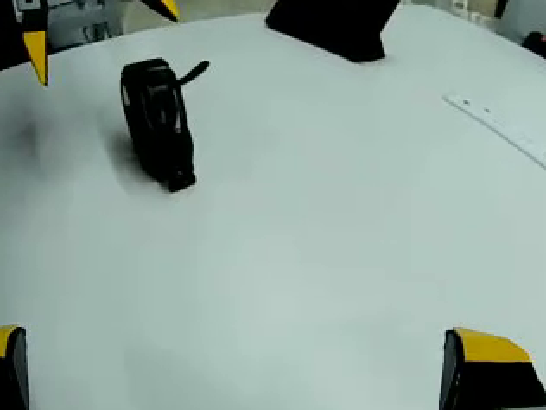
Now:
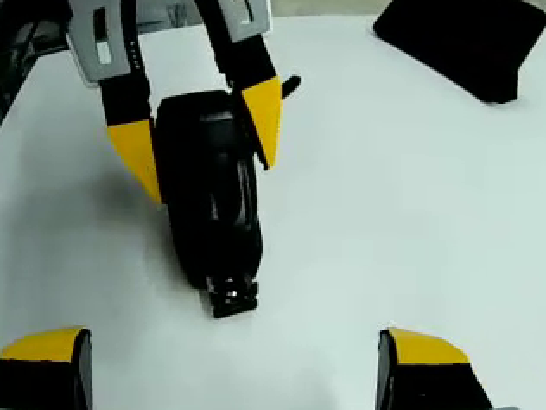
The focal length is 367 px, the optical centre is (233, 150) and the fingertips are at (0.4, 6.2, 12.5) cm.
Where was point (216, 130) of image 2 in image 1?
[158, 74]
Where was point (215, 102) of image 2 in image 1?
[155, 63]
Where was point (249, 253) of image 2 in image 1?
[190, 145]
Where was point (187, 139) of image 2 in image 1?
[147, 80]
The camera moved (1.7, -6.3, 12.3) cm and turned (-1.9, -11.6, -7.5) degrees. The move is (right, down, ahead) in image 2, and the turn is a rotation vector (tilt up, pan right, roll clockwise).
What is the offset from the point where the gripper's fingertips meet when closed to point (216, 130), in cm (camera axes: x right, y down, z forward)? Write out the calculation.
In image 1: (158, 74)
Lens distortion: small
With the camera's turn undone = (158, 74) rotated by (1.9, 11.6, 7.5) degrees = (244, 58)
Parallax in y = 58 - 130 = -72 px
Pixels from centre = 58 - 150 = -92 px
Depth = (focal length * move down - pixels from centre * move ahead) / parallax = (367 * (-6.3) - (-92) * 12.3) / (-72) = (-2312.1 - (-1131.6)) / (-72) = -1180.5 / (-72) = 16.4 cm
Right of the camera = (x - centre x) * depth / focal length = (216 - 233) * 16.4 / 367 = -0.8 cm
Down from the camera = (y - centre y) * depth / focal length = (130 - 150) * 16.4 / 367 = -0.9 cm
Offset = (right, down, depth) - fingertips = (-0.8, -0.9, 16.4) - (0.4, 6.2, 12.5) = (-1.2, -7.1, 3.9) cm
Would the fingertips close on that exact spot? no
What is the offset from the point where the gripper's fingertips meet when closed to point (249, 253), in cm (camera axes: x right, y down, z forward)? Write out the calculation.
In image 1: (190, 145)
Lens distortion: small
With the camera's turn undone = (190, 145) rotated by (1.9, 11.6, 7.5) degrees = (266, 132)
Parallax in y = 132 - 253 = -121 px
Pixels from centre = 132 - 150 = -18 px
Depth = (focal length * move down - pixels from centre * move ahead) / parallax = (367 * (-6.3) - (-18) * 12.3) / (-121) = (-2312.1 - (-221.4)) / (-121) = -2090.7 / (-121) = 17.3 cm
Right of the camera ~ 0.8 cm
Down from the camera ~ 5.0 cm
Offset = (right, down, depth) - fingertips = (0.8, 5.0, 17.3) - (0.4, 6.2, 12.5) = (0.4, -1.2, 4.8) cm
Would the fingertips close on that exact spot? no
